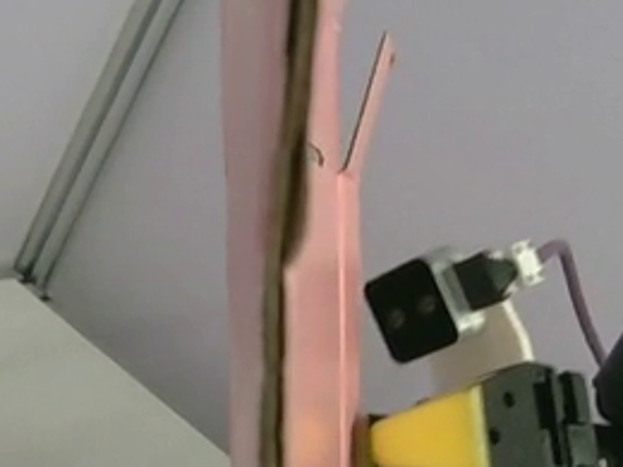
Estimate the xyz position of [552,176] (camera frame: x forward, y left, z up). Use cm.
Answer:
(75.3, -18.6, 4.2)

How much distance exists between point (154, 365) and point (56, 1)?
335mm

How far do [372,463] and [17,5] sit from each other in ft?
1.860

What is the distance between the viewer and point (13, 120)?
0.827 metres

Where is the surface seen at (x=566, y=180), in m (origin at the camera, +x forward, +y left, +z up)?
(0.749, -0.196, 0.038)

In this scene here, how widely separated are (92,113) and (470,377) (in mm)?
615

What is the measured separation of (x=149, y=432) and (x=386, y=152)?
30.7cm

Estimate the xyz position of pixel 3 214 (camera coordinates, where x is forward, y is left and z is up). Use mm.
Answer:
(887, 293, 18)

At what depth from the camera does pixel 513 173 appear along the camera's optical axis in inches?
30.09

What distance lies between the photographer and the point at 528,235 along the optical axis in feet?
2.507

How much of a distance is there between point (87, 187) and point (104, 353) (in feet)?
0.527

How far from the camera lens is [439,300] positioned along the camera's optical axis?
0.373 metres

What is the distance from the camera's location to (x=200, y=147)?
865 mm

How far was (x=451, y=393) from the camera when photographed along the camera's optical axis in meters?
0.326

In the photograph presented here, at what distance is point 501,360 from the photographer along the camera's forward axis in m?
0.376

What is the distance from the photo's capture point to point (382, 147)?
0.804 m

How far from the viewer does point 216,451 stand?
0.806 metres

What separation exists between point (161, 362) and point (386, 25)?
0.364m

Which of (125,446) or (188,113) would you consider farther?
(188,113)
